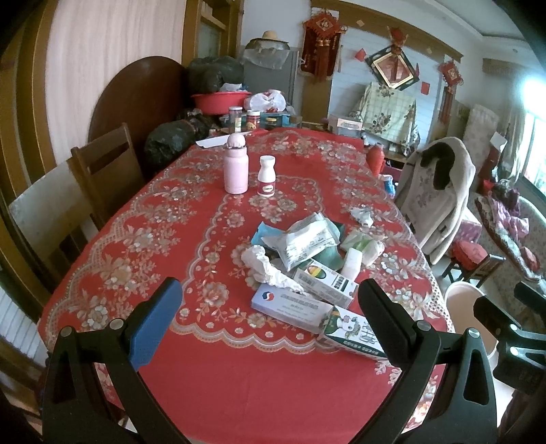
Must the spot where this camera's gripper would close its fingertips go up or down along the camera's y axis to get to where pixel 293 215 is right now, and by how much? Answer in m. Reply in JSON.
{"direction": "up", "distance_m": 0.053}

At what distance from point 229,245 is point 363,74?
2970 mm

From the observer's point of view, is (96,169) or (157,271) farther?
(96,169)

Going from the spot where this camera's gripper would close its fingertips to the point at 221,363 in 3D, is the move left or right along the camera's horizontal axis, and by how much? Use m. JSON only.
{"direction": "left", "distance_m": 0.066}

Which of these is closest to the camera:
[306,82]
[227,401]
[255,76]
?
[227,401]

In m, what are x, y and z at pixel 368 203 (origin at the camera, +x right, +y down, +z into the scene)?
(0.300, -0.059, 0.594)

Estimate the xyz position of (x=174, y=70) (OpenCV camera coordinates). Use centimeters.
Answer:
(-72.1, -114.6, 114.4)

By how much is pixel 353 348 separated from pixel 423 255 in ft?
1.13

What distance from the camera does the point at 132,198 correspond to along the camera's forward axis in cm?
53.0

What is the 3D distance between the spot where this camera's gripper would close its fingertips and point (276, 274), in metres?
0.19

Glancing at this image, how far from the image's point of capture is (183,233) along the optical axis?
0.43 metres

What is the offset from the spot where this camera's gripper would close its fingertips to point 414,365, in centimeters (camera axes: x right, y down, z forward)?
(4.8, 1.2, -8.6)

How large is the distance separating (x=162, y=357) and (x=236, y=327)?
0.403 feet

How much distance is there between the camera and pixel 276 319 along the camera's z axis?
29.5 cm

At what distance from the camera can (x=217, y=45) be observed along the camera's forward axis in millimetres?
1839

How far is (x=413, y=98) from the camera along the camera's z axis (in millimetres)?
2058

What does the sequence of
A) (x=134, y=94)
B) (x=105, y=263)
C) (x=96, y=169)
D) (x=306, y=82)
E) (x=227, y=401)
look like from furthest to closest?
(x=306, y=82) → (x=134, y=94) → (x=96, y=169) → (x=105, y=263) → (x=227, y=401)

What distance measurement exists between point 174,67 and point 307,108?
187.1cm

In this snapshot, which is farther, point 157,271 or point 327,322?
point 157,271

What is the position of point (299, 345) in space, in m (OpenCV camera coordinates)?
(0.041, 0.174, 0.260)

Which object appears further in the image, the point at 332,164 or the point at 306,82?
the point at 306,82

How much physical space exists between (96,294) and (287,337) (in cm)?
34.8

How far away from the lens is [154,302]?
8.2cm

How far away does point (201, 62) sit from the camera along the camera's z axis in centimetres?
115.0

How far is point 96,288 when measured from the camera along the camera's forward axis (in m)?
0.28

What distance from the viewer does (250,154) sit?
2.784 ft

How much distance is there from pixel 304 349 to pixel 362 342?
0.271 ft
